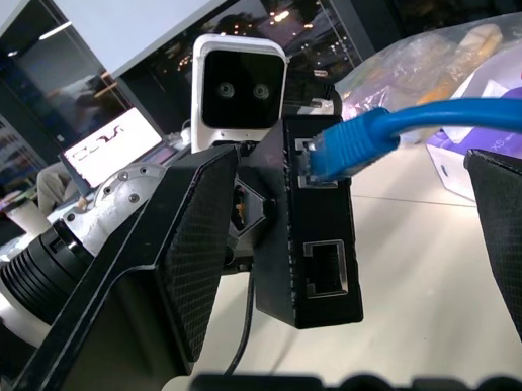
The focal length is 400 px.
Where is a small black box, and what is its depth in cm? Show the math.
Location: (308, 287)
Edges: (290, 116), (311, 326)
Span in pixels = sqrt((311 - 290)^2 + (326 - 116)^2) = 211 px
True span ≈ 5.7 cm
Depth = focal length * true span / span in pixels = 400 * 5.7 / 211 = 10.8 cm
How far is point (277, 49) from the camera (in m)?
0.195
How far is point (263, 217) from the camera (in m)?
0.118
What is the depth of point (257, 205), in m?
0.120
